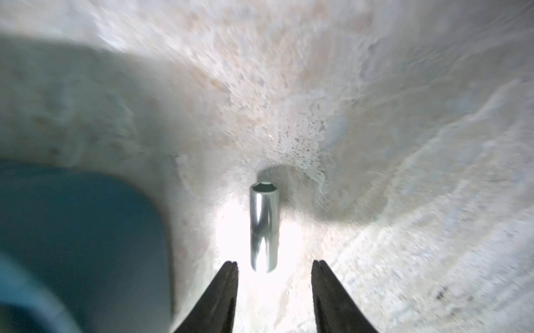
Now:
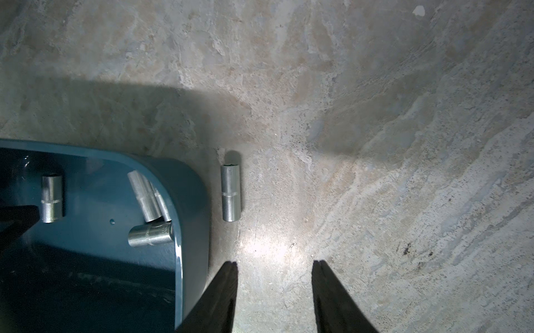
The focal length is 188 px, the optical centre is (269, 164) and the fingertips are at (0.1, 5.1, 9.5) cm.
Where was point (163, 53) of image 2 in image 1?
out of view
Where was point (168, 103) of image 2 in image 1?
[83, 76]
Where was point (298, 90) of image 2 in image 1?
[310, 64]
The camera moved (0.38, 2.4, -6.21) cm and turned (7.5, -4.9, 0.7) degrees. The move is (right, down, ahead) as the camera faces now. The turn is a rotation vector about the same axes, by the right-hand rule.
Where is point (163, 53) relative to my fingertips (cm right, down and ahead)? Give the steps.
Match in image 1: out of view, so can't triangulate
Depth ≈ 16.7 cm
Right of the camera ≈ -9.5 cm
Down from the camera ≈ -9.3 cm
Offset = (right, down, depth) - fingertips = (-9.5, -9.3, 16.7) - (0.1, 5.1, 9.5) = (-9.6, -14.4, 7.2) cm
Between the fingers? no
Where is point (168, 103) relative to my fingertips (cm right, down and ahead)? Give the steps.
Match in image 1: (83, 76)
Lens distortion: small
Corrected for the turn = (83, 76) rotated by (-7.5, 4.9, -0.7) degrees = (119, 111)
Shift in x = 119 - 168 = -49 px
Pixels from centre = 119 - 269 = -150 px
Depth = (focal length * move right - pixels from centre * move ahead) / shift = (188 * 0.38 - (-150) * (-6.21)) / (-49) = (71.44 - 931.5) / (-49) = -860.06 / (-49) = 17.6 cm
Right of the camera ≈ -9.5 cm
Down from the camera ≈ -5.3 cm
Offset = (right, down, depth) - fingertips = (-9.5, -5.3, 17.6) - (0.1, 5.1, 9.5) = (-9.6, -10.4, 8.1) cm
Between the fingers? no
